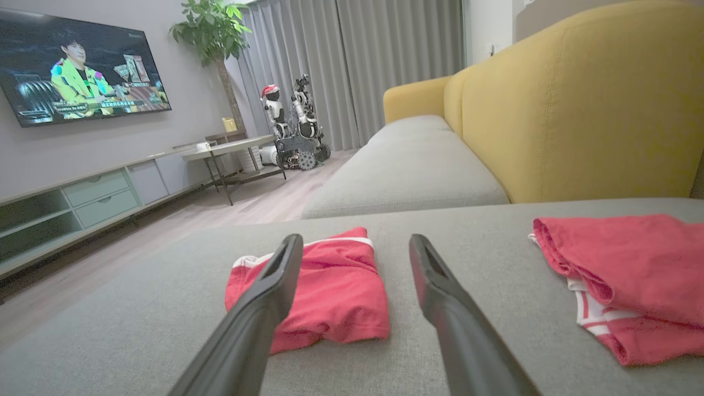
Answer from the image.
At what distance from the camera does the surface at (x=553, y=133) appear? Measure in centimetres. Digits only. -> 51.9
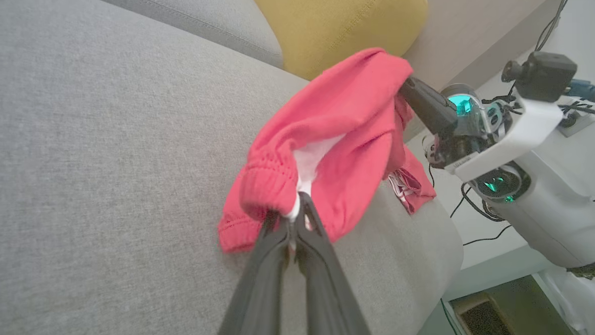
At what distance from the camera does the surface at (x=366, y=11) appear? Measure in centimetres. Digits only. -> 61.2
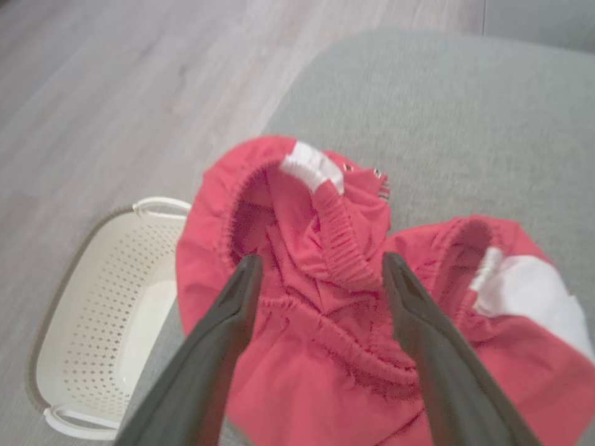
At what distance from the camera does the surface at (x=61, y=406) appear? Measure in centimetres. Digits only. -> 38.7
